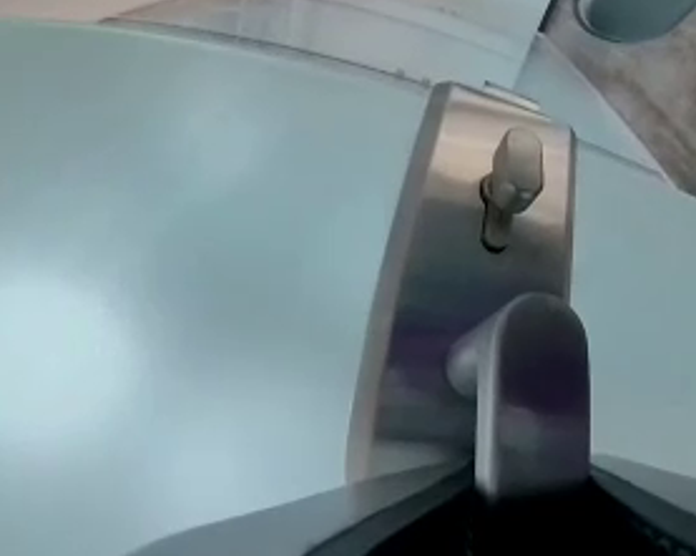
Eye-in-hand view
From where this photo was taken, how far away is the point at (466,479)? Approx. 8.6 centimetres
From where this photo was taken, how far away is the point at (468,300)? Approx. 11.9 centimetres
From where this photo was taken, how far away is the point at (531,421)? Approx. 7.7 centimetres
From where this photo was taken, how far away is the point at (443,129)? Approx. 12.9 centimetres
From where this photo was taken, how far away is the point at (466,310)? Approx. 11.9 centimetres
From where this photo was taken, how far away is the point at (619,481)? Approx. 6.8 centimetres
